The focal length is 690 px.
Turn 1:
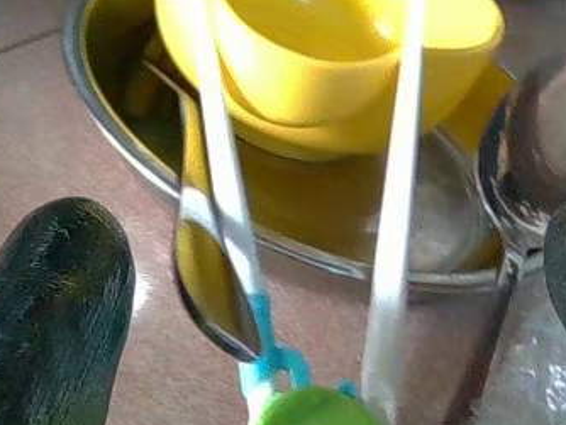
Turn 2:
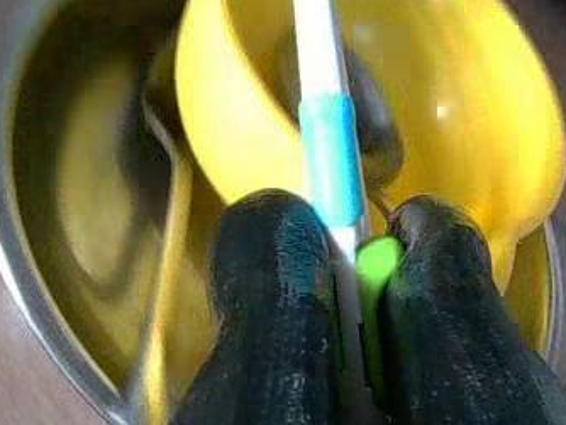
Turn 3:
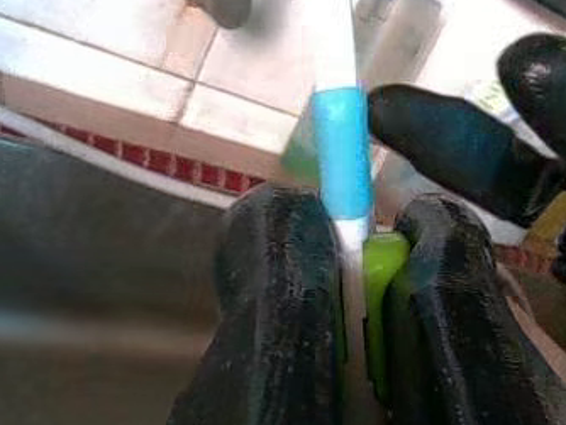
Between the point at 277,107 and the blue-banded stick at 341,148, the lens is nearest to the blue-banded stick at 341,148.
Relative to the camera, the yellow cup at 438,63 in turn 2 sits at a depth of 22.0 cm.
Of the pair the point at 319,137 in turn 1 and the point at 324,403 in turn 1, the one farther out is the point at 319,137 in turn 1.
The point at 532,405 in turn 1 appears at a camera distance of 14.8 cm.
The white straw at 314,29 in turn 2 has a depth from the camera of 11.2 cm.
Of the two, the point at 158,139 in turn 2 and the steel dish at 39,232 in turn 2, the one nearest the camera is the steel dish at 39,232 in turn 2.
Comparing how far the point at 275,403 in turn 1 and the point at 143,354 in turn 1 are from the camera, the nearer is the point at 275,403 in turn 1.
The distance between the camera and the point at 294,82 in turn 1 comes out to 17.0 cm.
